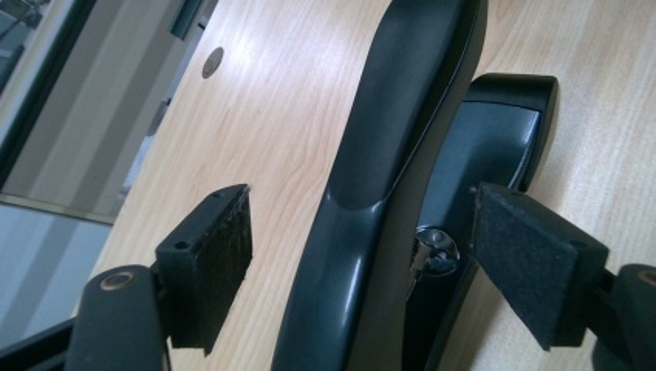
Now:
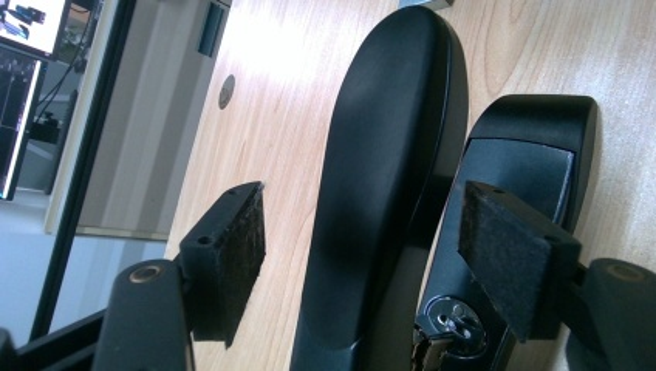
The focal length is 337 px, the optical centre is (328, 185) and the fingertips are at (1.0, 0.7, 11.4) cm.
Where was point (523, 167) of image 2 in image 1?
[500, 123]
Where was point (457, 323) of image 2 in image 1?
[434, 248]
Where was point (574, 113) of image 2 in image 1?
[542, 86]
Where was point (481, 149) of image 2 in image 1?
[468, 109]
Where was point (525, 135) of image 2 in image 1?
[504, 99]
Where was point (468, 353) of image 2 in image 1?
[440, 271]
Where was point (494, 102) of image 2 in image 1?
[479, 77]
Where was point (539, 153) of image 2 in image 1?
[513, 113]
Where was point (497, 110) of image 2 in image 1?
[482, 82]
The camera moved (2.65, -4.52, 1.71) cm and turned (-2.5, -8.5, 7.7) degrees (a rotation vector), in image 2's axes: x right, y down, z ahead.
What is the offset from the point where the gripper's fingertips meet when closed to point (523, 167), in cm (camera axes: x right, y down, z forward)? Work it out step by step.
Same point in image 1: (500, 123)
Lens distortion: small
Corrected for the turn = (500, 123) rotated by (2.5, 8.5, -7.7) degrees = (559, 73)
Parallax in y = 73 − 167 = -94 px
Pixels from centre = 73 − 185 = -112 px
Depth = (focal length × move down − pixels from centre × move ahead) / parallax = (337 × (-4.52) − (-112) × 1.71) / (-94) = (-1523.24 − (-191.52)) / (-94) = -1331.72 / (-94) = 14.2 cm
Right of the camera = (x − centre x) × depth / focal length = (523 − 328) × 14.2 / 337 = 8.2 cm
Down from the camera = (y − centre y) × depth / focal length = (167 − 185) × 14.2 / 337 = -0.8 cm
From the fingertips = (right, down, depth) − fingertips = (8.2, -0.8, 14.2) − (1.0, 0.7, 11.4) = (7.2, -1.5, 2.8) cm
Would closing now pinch that exact spot? no
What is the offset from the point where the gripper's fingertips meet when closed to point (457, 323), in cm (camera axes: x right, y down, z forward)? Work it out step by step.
Same point in image 1: (434, 248)
Lens distortion: small
Corrected for the turn = (434, 248) rotated by (2.5, 8.5, -7.7) degrees = (498, 217)
Parallax in y = 217 − 323 = -106 px
Pixels from centre = 217 − 185 = 32 px
Depth = (focal length × move down − pixels from centre × move ahead) / parallax = (337 × (-4.52) − 32 × 1.71) / (-106) = (-1523.24 − 54.72) / (-106) = -1577.96 / (-106) = 14.9 cm
Right of the camera = (x − centre x) × depth / focal length = (457 − 328) × 14.9 / 337 = 5.7 cm
Down from the camera = (y − centre y) × depth / focal length = (323 − 185) × 14.9 / 337 = 6.1 cm
From the fingertips = (right, down, depth) − fingertips = (5.7, 6.1, 14.9) − (1.0, 0.7, 11.4) = (4.7, 5.4, 3.5) cm
Would closing now pinch that exact spot? no
